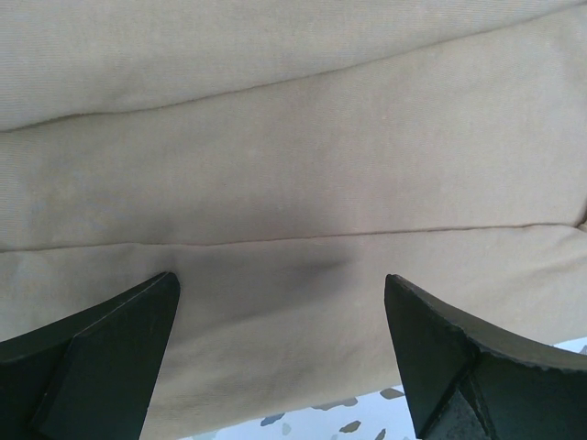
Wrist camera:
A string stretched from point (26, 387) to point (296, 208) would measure 112 millimeters.
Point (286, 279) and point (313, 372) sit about 57 millimeters from each other.
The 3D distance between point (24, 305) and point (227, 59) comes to 123 millimeters.
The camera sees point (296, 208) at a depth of 159 millimeters.
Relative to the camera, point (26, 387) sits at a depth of 65 millimeters.
